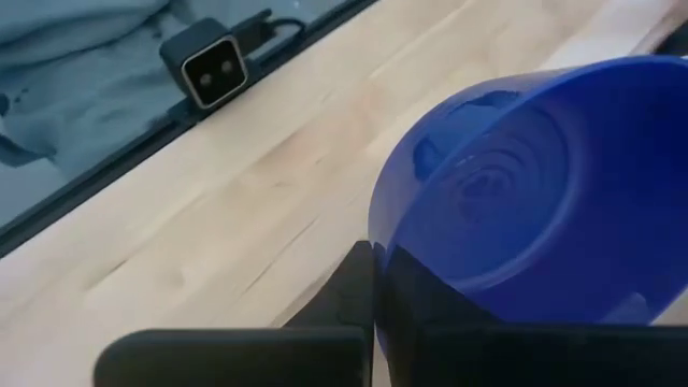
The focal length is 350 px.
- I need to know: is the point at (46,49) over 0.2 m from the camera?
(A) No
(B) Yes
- (B) Yes
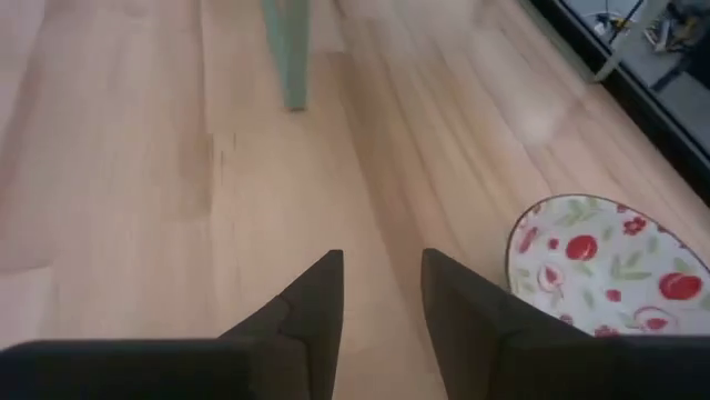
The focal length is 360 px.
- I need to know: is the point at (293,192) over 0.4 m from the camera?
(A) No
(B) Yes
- (A) No
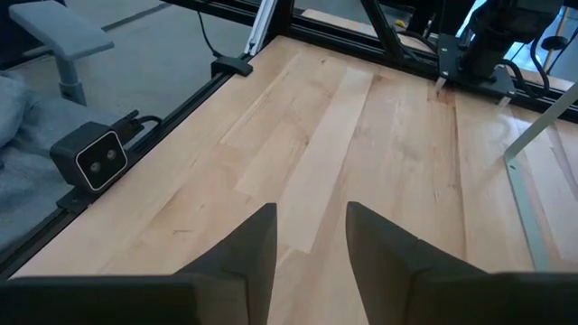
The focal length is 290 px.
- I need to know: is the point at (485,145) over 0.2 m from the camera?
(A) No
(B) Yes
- (B) Yes
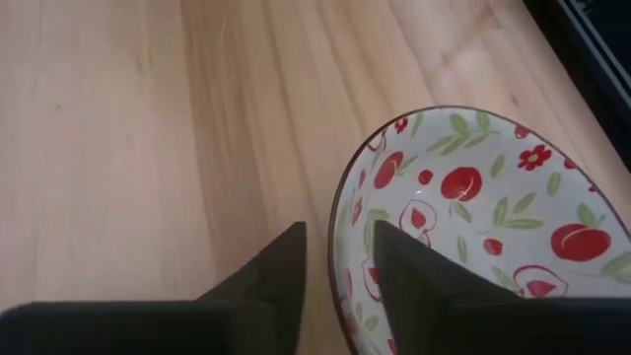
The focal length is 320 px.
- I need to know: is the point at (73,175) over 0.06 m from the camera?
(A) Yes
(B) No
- (A) Yes
